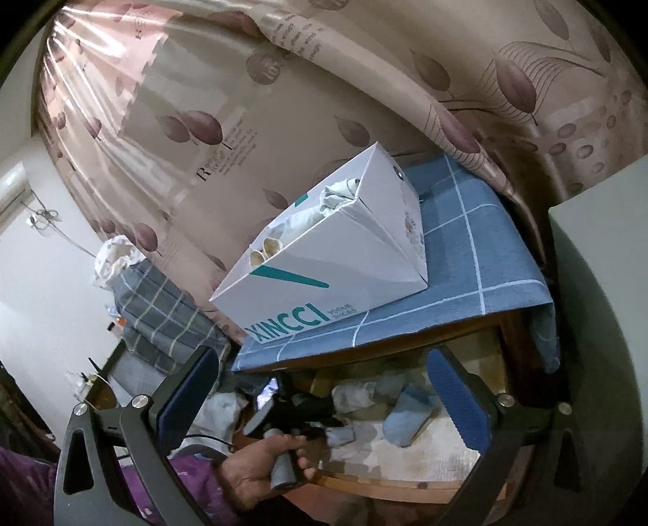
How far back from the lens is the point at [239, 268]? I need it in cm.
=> 42.7 centimeters
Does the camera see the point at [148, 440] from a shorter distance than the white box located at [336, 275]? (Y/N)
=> Y
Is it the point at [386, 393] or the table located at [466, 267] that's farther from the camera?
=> the point at [386, 393]
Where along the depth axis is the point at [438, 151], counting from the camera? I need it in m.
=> 0.450 meters
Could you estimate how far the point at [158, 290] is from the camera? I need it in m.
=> 1.033 meters
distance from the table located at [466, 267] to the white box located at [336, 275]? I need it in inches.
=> 5.0 inches
